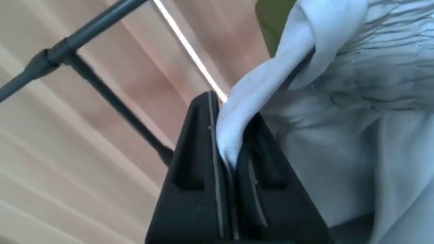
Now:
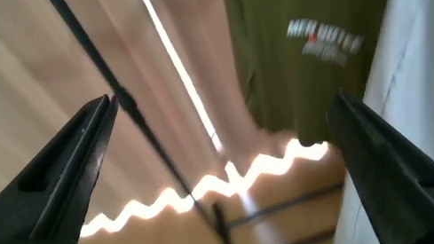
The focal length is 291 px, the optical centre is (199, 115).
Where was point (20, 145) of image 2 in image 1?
[89, 183]
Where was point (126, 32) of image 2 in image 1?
[171, 77]
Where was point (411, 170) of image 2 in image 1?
on the gripper
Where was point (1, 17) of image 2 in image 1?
[62, 79]
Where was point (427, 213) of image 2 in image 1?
on the gripper
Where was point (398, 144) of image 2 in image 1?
on the gripper
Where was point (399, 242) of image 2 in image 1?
on the gripper
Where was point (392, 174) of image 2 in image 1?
on the gripper
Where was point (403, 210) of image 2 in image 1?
on the gripper
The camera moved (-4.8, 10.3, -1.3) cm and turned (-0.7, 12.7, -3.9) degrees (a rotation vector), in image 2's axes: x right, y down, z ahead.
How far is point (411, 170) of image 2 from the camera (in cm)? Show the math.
In image 1: it moves with the camera, so can't triangulate
Estimated depth ≈ 11.9 cm
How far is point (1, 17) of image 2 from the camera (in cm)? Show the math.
In image 1: (62, 79)
Lens distortion: small
Corrected for the turn = (62, 79) rotated by (0.7, -12.7, 3.9) degrees = (-24, 57)
Parallax in y = 57 − 17 = 40 px
Pixels from centre = 57 − 115 = -58 px
Depth = (focal length × move down − pixels from centre × move ahead) / parallax = (291 × 10.3 − (-58) × (-1.3)) / 40 = (2997.3 − 75.4) / 40 = 2921.9 / 40 = 73.0 cm
